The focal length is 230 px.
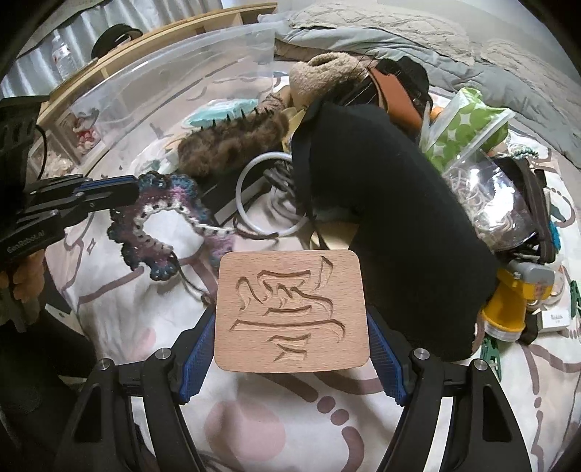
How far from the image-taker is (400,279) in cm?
12.8

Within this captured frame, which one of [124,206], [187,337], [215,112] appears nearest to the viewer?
[187,337]

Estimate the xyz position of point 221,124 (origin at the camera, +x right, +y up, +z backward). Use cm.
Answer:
(-9.9, 16.3, -28.8)

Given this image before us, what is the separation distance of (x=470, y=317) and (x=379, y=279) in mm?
69

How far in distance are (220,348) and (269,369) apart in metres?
0.025

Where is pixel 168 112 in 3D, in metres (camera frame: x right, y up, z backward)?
(-0.326, 0.339, -0.476)

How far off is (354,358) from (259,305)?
51mm

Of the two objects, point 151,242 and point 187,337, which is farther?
point 151,242

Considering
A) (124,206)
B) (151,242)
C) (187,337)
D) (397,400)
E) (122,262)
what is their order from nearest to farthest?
(397,400) → (187,337) → (124,206) → (151,242) → (122,262)

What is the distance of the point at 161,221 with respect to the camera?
26.2cm

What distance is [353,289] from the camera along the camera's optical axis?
10.5cm

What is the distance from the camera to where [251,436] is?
112mm

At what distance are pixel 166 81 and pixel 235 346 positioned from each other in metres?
0.607

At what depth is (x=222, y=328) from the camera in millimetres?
96

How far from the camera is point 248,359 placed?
0.089m

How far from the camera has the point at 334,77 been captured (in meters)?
0.271

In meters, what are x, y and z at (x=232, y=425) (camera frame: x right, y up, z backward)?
(-0.044, -0.138, -0.118)

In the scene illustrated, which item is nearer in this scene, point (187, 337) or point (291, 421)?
point (187, 337)

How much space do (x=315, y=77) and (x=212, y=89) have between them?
410 millimetres

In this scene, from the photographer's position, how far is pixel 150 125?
17.43 inches

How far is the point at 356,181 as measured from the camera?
155 mm

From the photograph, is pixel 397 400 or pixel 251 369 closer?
pixel 397 400

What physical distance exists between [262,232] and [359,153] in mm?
117
